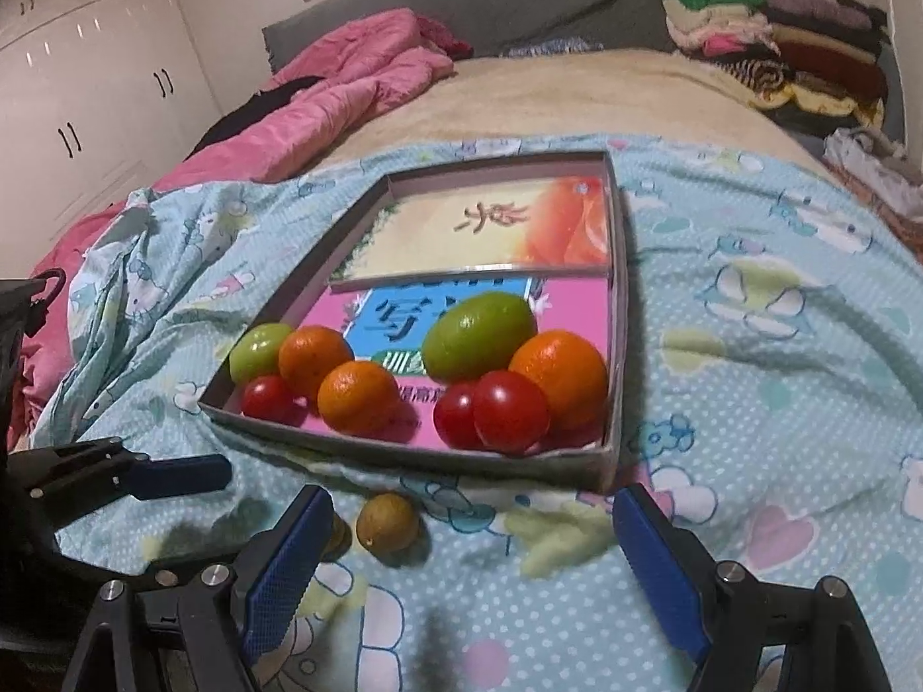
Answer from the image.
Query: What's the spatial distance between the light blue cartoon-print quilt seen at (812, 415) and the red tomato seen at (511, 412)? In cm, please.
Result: Around 15.5 centimeters.
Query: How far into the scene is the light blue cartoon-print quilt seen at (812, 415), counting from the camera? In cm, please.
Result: Around 14.8 centimeters.
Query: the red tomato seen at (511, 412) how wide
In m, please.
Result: Around 0.025 meters.
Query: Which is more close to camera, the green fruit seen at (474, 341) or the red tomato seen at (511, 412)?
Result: The red tomato.
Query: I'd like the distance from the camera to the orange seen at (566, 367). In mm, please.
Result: Around 148 millimeters.
